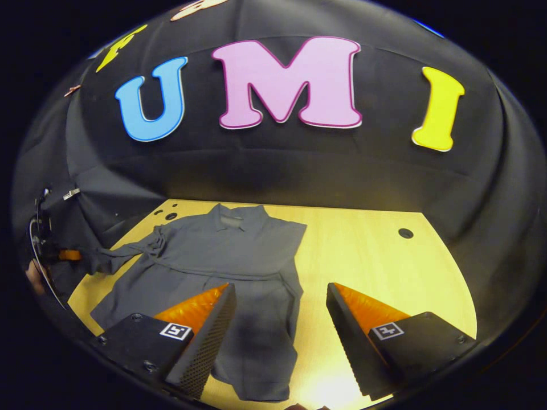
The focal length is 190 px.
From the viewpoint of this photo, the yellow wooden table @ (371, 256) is 0.417 meters away.
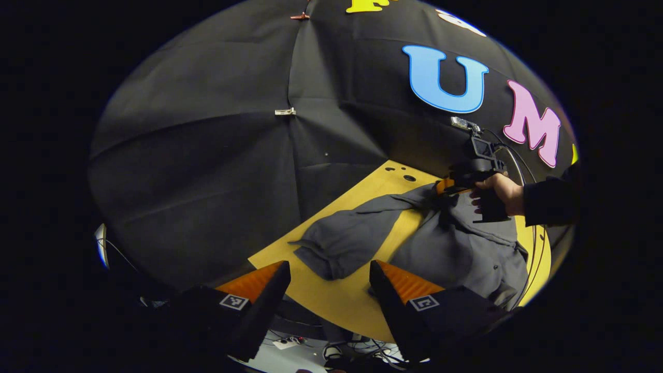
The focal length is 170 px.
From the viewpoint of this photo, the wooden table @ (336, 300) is 0.222 meters away.
